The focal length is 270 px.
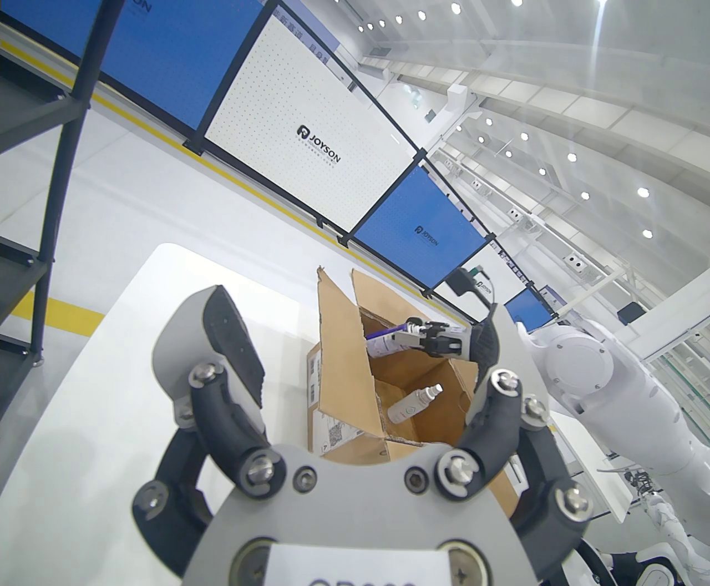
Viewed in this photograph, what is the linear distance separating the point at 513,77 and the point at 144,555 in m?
8.49

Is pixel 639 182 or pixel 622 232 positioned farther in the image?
pixel 622 232

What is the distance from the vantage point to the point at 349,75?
189.3 centimetres

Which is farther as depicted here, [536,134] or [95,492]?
[536,134]

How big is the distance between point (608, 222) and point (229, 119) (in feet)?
25.49

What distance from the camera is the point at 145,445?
0.28 metres

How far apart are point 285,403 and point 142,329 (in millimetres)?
241

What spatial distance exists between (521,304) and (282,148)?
12.653 ft

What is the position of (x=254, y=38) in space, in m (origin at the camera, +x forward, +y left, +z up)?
(1.621, 0.696, 1.667)

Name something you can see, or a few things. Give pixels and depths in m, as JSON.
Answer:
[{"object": "white spray bottle", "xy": [412, 403], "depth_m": 0.537}, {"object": "can", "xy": [385, 339], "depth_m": 0.444}]

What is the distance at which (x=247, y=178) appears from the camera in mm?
2235

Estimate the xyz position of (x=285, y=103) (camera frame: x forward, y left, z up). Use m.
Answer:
(1.908, 0.553, 1.412)

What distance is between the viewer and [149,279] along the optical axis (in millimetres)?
411

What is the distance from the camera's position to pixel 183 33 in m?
1.52

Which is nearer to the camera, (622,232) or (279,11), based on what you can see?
(279,11)

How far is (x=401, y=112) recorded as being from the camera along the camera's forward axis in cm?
741.1

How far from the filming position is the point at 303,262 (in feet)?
6.57

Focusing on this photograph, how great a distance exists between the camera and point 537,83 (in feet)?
17.95
